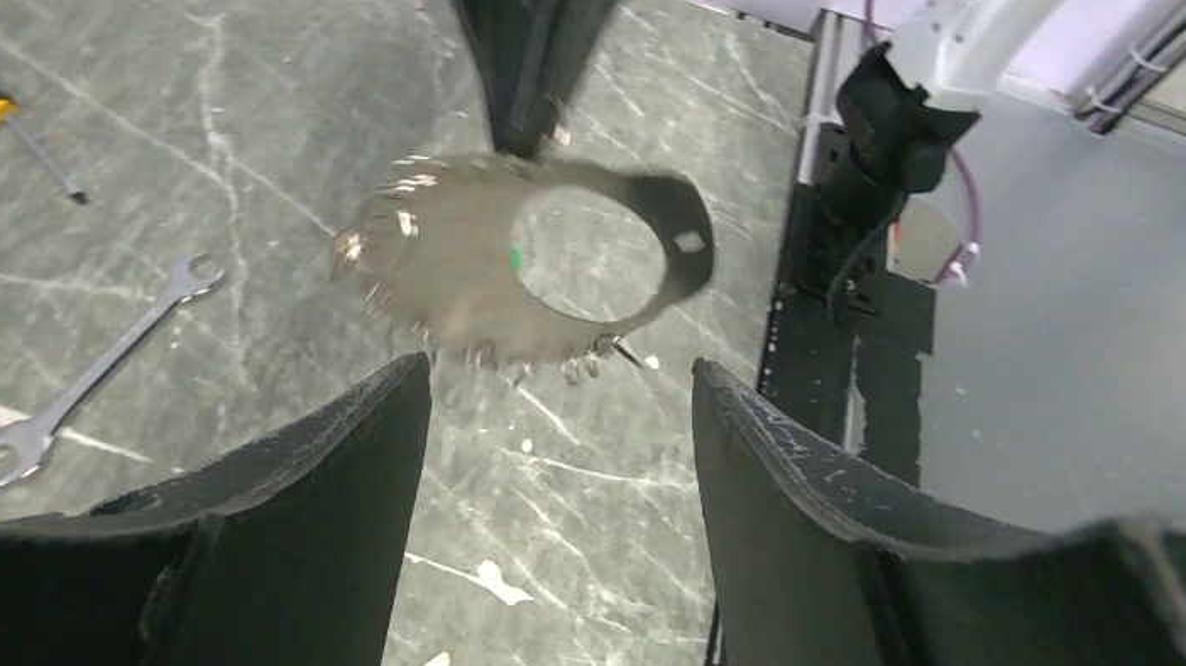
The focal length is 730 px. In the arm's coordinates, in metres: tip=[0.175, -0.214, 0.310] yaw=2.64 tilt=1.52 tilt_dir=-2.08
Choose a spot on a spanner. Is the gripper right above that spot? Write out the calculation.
Spanner: pixel (29, 433)
Where the gripper would land: (492, 644)
Offset right in the picture ~ -0.267 m
Offset up in the picture ~ 0.093 m
Picture right, in the arm's axes = (cos(yaw), sin(yaw)) = (cos(2.64), sin(2.64)) = (-0.877, 0.481)
Picture up, in the arm's axes = (-sin(yaw), cos(yaw)) = (-0.481, -0.877)
Move = offset right * picture right + offset up * picture up = -0.267 * (-0.877, 0.481) + 0.093 * (-0.481, -0.877) = (0.189, -0.210) m
Target = tip + move = (0.175, -0.214) + (0.189, -0.210) = (0.364, -0.424) m
Length of the move = sqrt(0.189**2 + (-0.210)**2) = 0.283 m
Lined up (within 0.02 m)? 0.283 >= 0.02, so no
